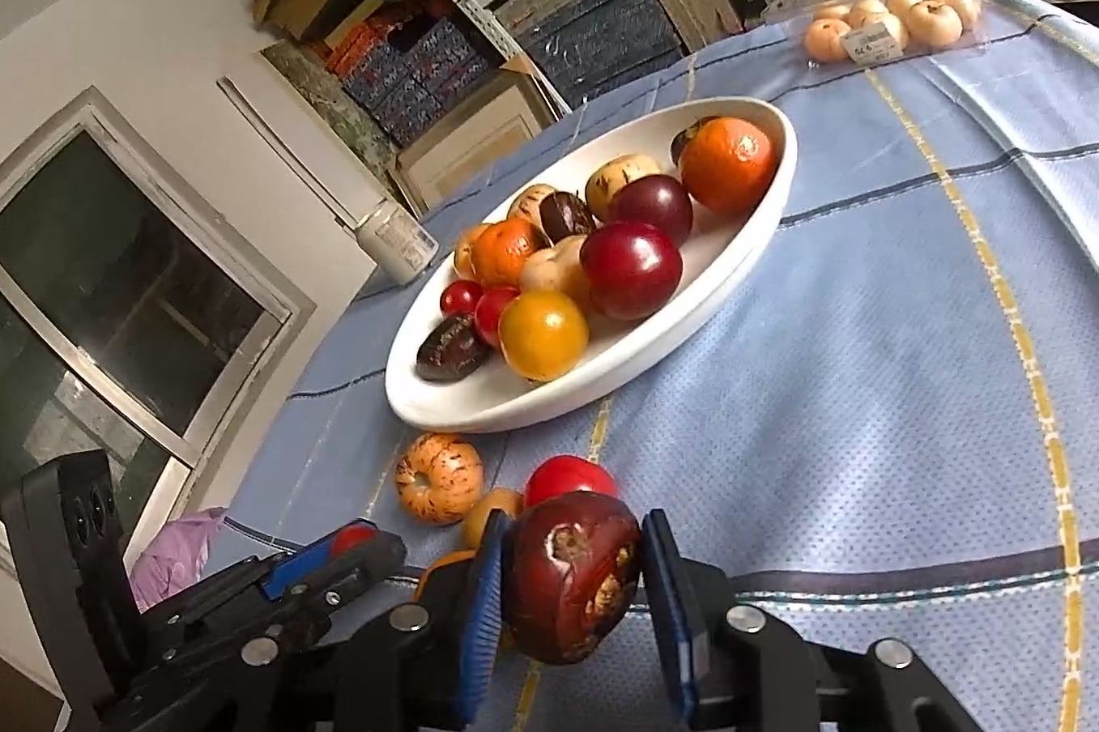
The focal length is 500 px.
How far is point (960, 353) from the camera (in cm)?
11.6
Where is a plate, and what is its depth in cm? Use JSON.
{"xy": [633, 346], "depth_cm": 15.3}
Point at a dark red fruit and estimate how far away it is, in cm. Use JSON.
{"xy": [652, 199], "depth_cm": 20.2}
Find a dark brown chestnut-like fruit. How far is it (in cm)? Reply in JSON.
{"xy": [571, 576], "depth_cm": 10.2}
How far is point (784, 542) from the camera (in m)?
0.12
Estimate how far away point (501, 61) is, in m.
1.22
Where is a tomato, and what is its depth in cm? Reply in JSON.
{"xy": [566, 474], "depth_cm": 15.5}
